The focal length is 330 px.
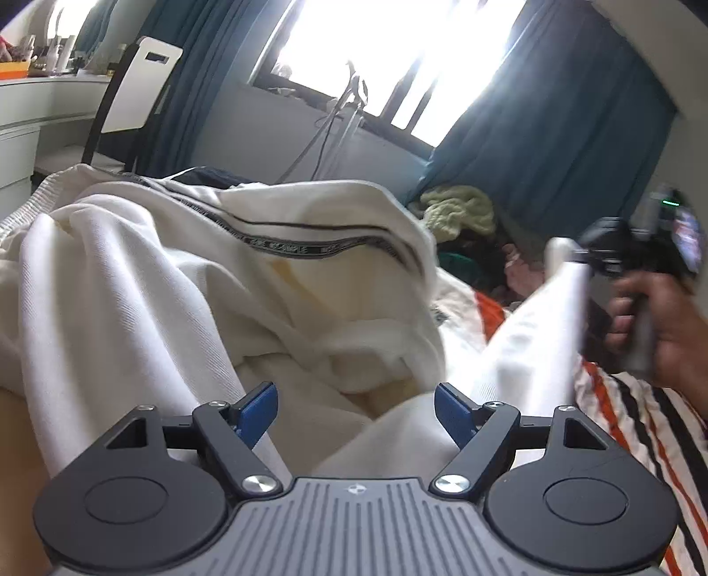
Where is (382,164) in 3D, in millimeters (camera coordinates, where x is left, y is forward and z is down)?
(-130, 1615, -758)

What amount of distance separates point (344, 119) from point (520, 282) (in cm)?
111.8

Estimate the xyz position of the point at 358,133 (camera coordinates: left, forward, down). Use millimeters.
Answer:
(0, 1538, -908)

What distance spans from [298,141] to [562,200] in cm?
158.4

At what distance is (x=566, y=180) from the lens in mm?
1600

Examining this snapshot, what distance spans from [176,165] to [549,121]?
2.074 meters

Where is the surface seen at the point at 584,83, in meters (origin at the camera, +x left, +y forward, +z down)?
(-1.344, 1.257, -1.336)

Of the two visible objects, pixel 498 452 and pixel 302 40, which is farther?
pixel 302 40

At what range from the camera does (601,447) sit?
2.69 inches

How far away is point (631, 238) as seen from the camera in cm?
24.7

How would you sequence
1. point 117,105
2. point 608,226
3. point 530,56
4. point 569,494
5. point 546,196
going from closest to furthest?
1. point 569,494
2. point 608,226
3. point 117,105
4. point 530,56
5. point 546,196

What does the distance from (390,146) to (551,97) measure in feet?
3.296

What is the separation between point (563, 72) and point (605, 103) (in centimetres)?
37.4

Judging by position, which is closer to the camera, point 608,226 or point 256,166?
point 608,226

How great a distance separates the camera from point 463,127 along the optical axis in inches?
56.75

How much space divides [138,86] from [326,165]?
99.9 cm

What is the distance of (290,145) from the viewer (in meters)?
1.548

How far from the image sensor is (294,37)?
136.0 cm

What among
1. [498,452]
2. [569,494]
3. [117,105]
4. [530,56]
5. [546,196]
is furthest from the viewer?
[546,196]

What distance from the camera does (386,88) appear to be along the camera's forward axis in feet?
5.104

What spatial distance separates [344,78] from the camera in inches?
59.96

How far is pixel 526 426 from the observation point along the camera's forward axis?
8.6 cm
